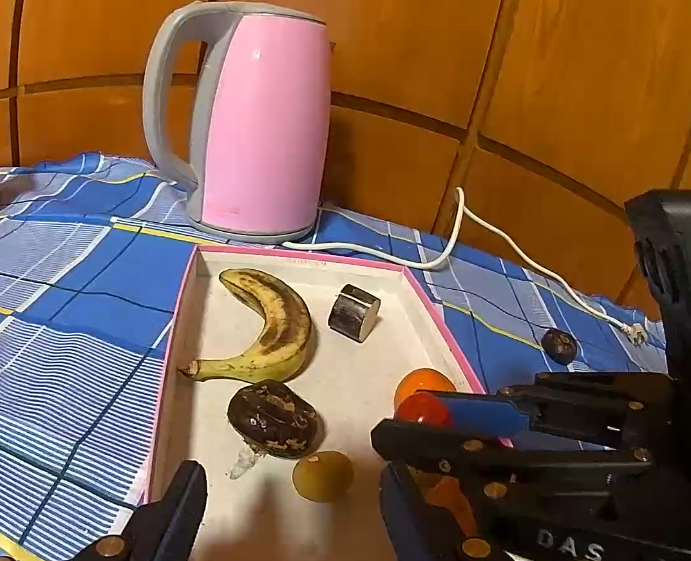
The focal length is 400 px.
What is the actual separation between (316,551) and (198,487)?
87 millimetres

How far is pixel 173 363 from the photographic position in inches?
7.99

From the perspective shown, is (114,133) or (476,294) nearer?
(476,294)

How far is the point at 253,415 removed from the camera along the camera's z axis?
169 mm

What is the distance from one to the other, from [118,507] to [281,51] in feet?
1.19

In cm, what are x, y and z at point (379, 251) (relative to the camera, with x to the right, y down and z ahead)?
(3.9, -3.4, 45.5)

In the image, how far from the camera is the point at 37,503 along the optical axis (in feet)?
0.40

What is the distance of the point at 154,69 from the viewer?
0.28m

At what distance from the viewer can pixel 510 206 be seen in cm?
56.7

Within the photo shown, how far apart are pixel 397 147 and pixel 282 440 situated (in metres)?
0.47

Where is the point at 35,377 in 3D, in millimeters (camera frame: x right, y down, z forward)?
(-192, 51, 186)

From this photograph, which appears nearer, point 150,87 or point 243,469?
point 243,469

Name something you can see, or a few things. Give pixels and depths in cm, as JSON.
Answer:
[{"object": "dark brown fruit", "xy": [273, 418], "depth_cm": 17.0}, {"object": "small dark fruit", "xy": [558, 346], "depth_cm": 37.0}, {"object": "small yellow-green fruit", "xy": [321, 476], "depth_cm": 16.4}, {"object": "banana", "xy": [275, 327], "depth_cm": 24.8}, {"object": "pink kettle", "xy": [256, 122], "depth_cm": 33.7}]

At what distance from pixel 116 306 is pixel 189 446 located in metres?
0.15

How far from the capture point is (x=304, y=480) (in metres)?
0.16

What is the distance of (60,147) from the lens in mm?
542

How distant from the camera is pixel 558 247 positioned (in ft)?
1.92

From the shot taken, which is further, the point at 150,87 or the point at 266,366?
the point at 150,87
